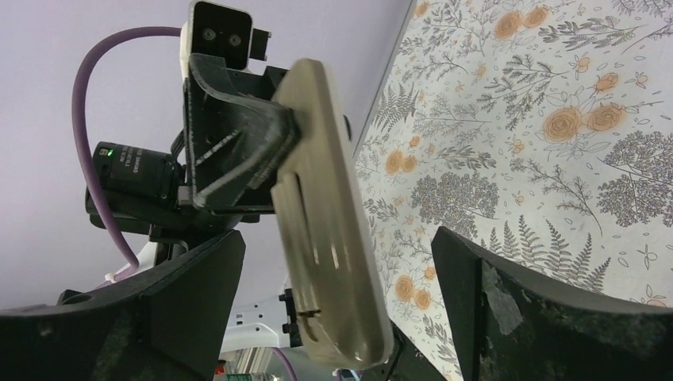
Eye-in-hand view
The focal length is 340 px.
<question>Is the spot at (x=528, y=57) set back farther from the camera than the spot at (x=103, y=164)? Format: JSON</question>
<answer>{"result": true}</answer>
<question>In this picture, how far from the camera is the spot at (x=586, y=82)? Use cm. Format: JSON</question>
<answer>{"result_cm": 36.6}</answer>
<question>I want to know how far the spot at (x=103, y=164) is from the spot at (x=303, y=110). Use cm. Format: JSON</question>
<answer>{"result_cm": 18.2}</answer>
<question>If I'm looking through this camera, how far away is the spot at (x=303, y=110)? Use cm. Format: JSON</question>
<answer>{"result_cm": 14.6}</answer>
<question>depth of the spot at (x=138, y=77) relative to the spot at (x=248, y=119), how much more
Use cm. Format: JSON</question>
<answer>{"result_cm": 43.2}</answer>
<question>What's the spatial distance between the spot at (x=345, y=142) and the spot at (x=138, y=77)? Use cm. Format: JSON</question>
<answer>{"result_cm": 60.3}</answer>
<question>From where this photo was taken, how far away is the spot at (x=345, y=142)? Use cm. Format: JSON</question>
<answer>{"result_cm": 14.3}</answer>
